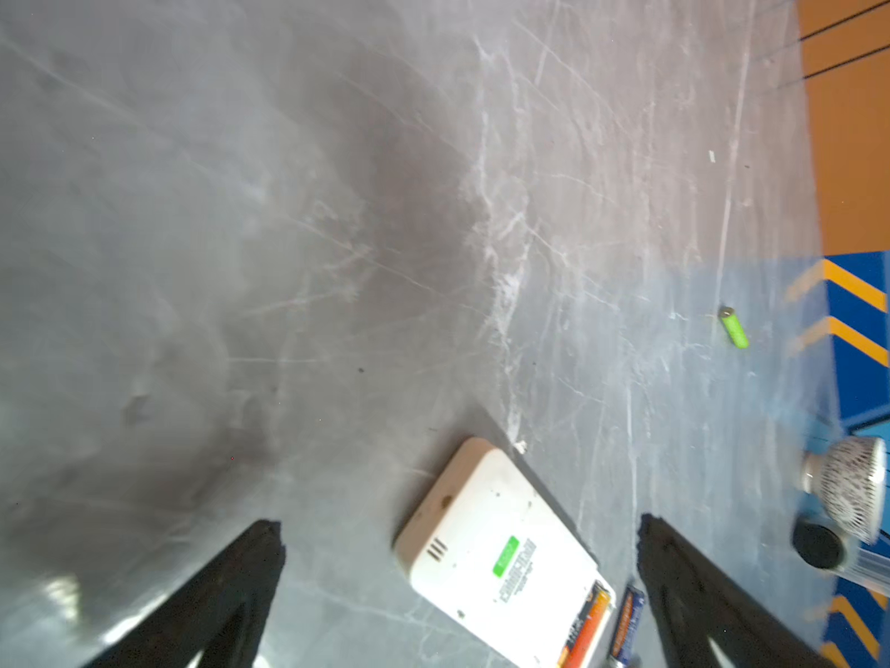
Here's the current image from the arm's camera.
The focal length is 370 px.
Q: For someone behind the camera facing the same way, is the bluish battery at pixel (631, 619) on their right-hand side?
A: Yes
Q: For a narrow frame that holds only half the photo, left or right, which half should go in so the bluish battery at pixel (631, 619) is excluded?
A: Left
